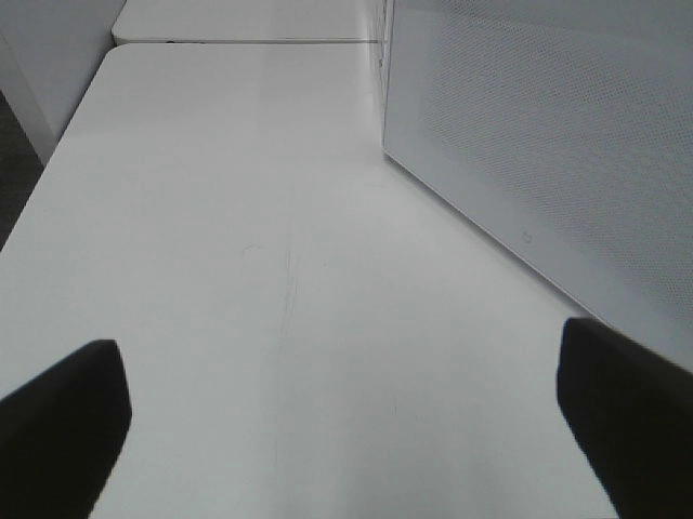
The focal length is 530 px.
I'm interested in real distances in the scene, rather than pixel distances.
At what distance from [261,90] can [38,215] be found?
0.28 m

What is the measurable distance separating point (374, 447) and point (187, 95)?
45.3 cm

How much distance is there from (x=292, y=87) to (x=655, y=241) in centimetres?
43.2

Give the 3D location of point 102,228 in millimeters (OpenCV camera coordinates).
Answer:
(-220, -7, 488)

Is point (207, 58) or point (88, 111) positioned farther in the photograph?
point (207, 58)

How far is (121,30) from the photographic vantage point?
28.26 inches

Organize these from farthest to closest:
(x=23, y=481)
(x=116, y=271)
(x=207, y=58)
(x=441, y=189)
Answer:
(x=207, y=58) > (x=441, y=189) > (x=116, y=271) > (x=23, y=481)

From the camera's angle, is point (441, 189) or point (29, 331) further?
point (441, 189)

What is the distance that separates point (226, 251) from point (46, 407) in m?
0.38

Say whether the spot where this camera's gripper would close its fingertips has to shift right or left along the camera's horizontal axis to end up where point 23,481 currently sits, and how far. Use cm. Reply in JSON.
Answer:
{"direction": "left", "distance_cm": 5.0}

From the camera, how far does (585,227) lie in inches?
15.01

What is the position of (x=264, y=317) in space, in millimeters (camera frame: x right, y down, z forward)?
(-64, 65, 425)

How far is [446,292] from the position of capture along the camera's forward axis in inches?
17.36

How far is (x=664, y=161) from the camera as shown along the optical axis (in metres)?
0.31

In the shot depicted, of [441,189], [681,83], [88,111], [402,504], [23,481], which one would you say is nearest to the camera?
[23,481]

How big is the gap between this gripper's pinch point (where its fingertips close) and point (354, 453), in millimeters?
260

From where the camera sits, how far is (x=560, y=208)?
0.39 meters

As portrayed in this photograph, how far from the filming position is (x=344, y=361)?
0.40 m

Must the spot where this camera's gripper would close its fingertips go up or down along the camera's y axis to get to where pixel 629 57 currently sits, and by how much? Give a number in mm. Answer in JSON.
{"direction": "up", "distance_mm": 131}

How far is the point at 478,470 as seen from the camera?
348 millimetres

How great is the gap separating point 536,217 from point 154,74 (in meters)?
0.48

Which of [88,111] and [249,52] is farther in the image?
[249,52]

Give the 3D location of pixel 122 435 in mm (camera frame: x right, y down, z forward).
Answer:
(-49, 44, 119)

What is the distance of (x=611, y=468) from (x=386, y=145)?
45.5cm

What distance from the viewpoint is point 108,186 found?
0.53 metres

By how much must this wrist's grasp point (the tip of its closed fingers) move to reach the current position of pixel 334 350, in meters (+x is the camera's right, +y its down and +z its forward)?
(-0.008, 0.056, 0.285)

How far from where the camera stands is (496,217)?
0.46 meters
